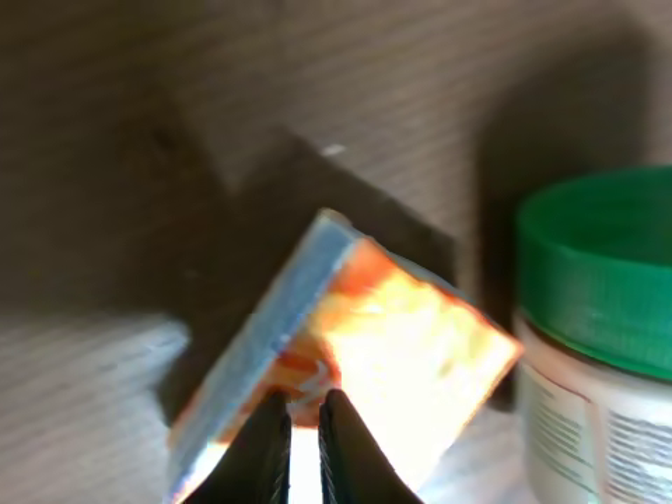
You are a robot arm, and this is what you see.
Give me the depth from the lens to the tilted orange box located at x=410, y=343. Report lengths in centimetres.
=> about 9.9 cm
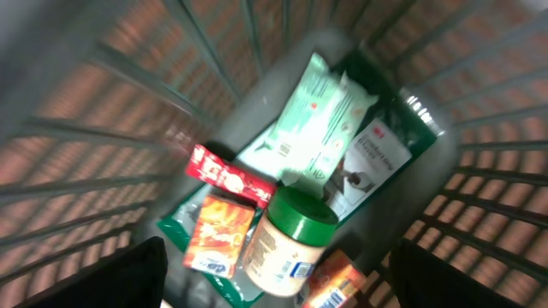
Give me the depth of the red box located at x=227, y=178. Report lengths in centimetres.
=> about 29.1 cm
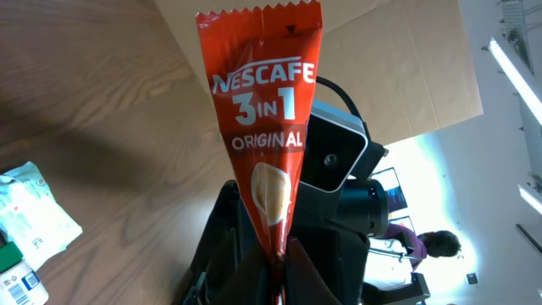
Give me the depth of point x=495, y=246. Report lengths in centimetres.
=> about 364.2 cm
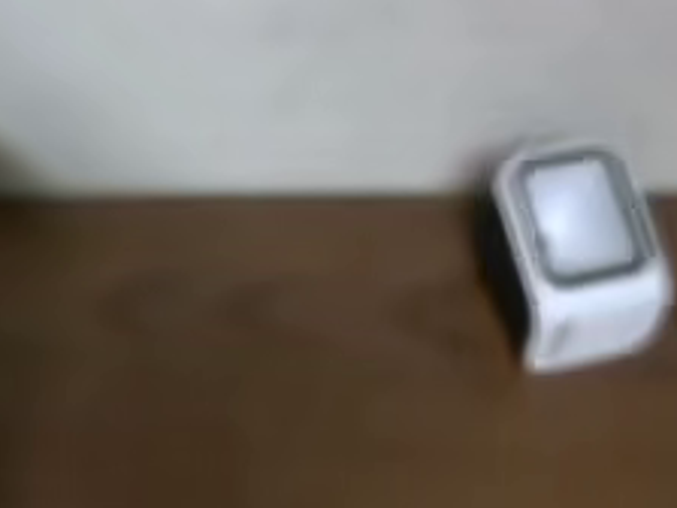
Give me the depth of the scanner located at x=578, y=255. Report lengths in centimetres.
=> about 64.9 cm
